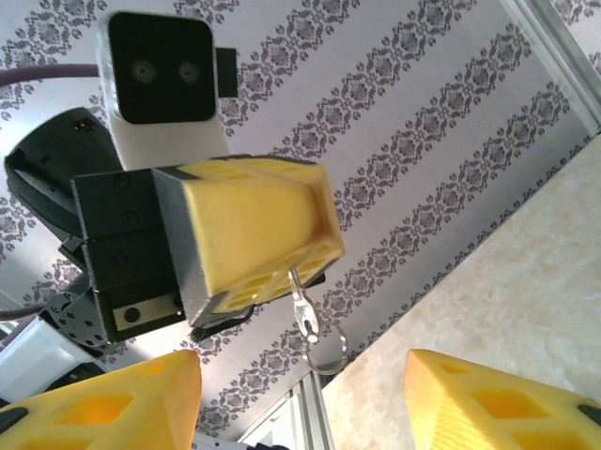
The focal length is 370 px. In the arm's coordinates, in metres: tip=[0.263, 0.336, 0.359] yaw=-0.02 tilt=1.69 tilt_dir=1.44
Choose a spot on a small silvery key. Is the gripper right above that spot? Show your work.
Small silvery key: at (300, 302)
Spot straight below the gripper: below the image
Gap right in the image ~ 0.006 m
Gap up in the image ~ 0.021 m
Image right, in the arm's axes = (cos(yaw), sin(yaw)) = (cos(-0.02), sin(-0.02)) = (1.000, -0.020)
Image up, in the arm's axes = (-sin(yaw), cos(yaw)) = (0.020, 1.000)
Move = gap right * image right + gap up * image up = 0.006 * (1.000, -0.020) + 0.021 * (0.020, 1.000) = (0.006, 0.021) m
Target = tip + move = (0.263, 0.336) + (0.006, 0.021) = (0.269, 0.357) m
Length of the move = sqrt(0.006**2 + 0.021**2) = 0.022 m
Lined up (within 0.02 m)? 0.022 >= 0.02, so no
